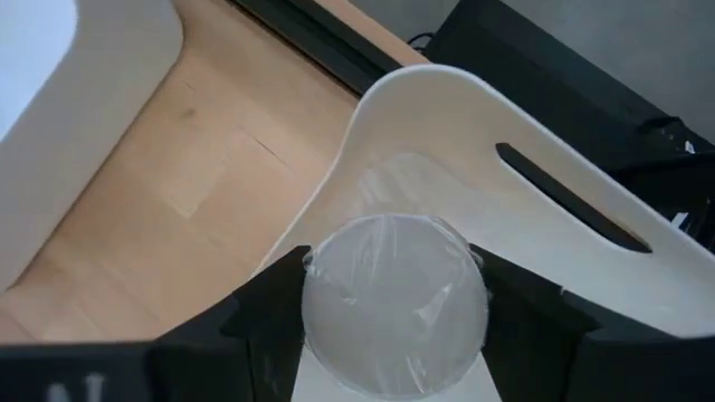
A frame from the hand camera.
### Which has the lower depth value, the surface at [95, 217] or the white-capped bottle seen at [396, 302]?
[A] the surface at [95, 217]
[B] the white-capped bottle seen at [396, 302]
[B]

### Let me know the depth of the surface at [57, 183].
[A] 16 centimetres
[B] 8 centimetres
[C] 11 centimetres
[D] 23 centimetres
[A]

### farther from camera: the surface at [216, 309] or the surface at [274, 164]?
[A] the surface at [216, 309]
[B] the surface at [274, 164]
[B]

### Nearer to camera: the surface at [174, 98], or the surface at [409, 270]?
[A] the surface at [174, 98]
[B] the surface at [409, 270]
[B]

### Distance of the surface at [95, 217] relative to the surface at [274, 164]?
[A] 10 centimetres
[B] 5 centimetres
[A]

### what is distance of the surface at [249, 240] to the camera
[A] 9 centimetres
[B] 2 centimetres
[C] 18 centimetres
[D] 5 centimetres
[C]

